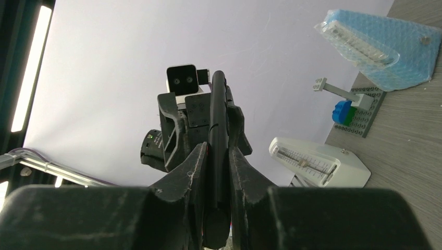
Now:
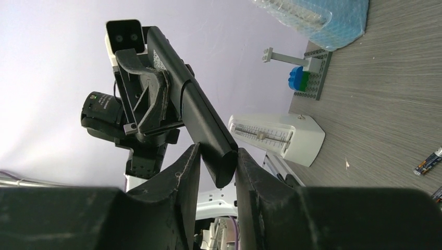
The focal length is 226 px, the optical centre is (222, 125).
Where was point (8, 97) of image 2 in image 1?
[57, 81]
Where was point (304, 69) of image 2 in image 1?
[352, 104]
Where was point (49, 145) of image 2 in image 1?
[82, 134]
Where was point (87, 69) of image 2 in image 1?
[135, 67]
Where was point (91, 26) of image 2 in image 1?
[148, 29]
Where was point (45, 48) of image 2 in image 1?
[102, 42]
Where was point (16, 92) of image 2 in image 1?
[65, 79]
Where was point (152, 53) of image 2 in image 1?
moved
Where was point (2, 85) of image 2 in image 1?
[55, 70]
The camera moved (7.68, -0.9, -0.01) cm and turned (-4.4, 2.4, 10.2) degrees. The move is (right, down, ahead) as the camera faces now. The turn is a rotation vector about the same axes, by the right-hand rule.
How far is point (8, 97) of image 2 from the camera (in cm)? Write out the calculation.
In image 1: (57, 81)
Lens distortion: small
Without the rotation = (57, 81) rotated by (4.4, -2.4, -10.2) degrees = (33, 93)
Parallax in x = 33 - 8 = 25 px
Pixels from centre = 33 - 222 = -189 px
Depth = (focal length * move right - pixels from centre * move ahead) / parallax = (226 * 7.68 - (-189) * (-0.01)) / 25 = (1735.68 - 1.89) / 25 = 1733.79 / 25 = 69.4 cm
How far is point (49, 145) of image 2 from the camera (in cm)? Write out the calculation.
In image 1: (82, 134)
Lens distortion: small
Without the rotation = (82, 134) rotated by (4.4, -2.4, -10.2) degrees = (72, 143)
Parallax in x = 72 - 49 = 23 px
Pixels from centre = 72 - 222 = -150 px
Depth = (focal length * move right - pixels from centre * move ahead) / parallax = (226 * 7.68 - (-150) * (-0.01)) / 23 = (1735.68 - 1.5) / 23 = 1734.18 / 23 = 75.4 cm
